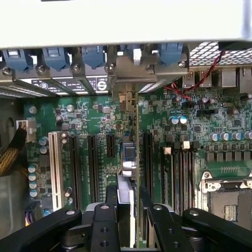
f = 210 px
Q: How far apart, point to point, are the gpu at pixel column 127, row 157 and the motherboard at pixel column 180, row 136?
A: 0.106 m
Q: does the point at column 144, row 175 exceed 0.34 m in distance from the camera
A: no
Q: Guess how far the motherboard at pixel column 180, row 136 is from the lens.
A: 0.234 m
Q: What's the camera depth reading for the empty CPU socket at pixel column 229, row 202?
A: 0.244 m
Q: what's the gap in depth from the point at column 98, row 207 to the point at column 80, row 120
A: 0.122 m
